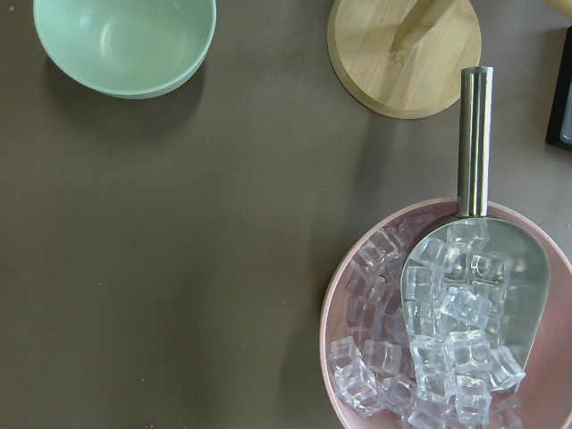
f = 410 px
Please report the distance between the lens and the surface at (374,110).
~39.0 cm.

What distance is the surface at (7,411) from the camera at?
~33.6 cm.

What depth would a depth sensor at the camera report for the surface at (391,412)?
~33.2 cm.

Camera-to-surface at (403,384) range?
~31.3 cm.

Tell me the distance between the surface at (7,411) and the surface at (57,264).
~12.5 cm.

